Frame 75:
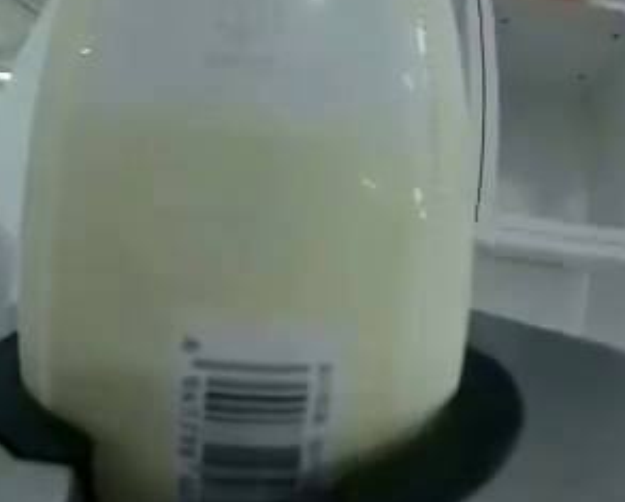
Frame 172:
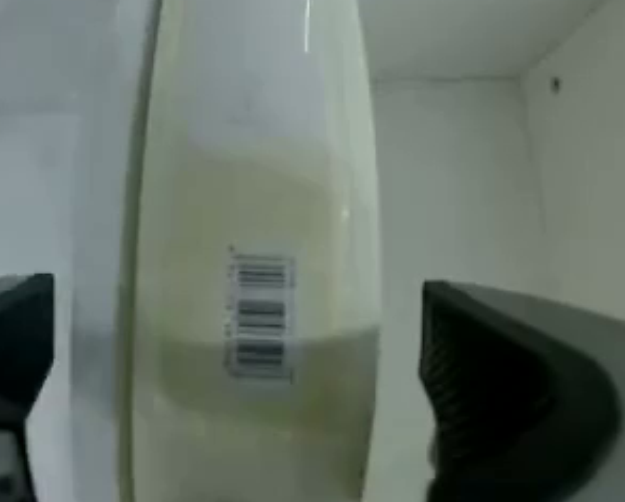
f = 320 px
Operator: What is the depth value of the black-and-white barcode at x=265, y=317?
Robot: about 6.8 centimetres
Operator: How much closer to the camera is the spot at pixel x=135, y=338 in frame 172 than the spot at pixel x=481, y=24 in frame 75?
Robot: 25.1 centimetres
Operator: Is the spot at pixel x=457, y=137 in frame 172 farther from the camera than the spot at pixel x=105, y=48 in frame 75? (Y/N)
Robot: Y
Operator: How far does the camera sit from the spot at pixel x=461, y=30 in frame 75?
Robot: about 33.5 centimetres
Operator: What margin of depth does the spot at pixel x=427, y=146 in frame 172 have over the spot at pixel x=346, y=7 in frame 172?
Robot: about 23.2 centimetres
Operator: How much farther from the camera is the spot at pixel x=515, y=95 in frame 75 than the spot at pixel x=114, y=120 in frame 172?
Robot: 48.7 centimetres
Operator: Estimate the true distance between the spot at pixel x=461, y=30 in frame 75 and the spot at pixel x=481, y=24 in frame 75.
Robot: about 2.5 centimetres
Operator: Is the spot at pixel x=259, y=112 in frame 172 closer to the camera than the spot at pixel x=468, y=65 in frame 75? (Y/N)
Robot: Y
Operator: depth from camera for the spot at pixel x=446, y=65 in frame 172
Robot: about 26.9 centimetres
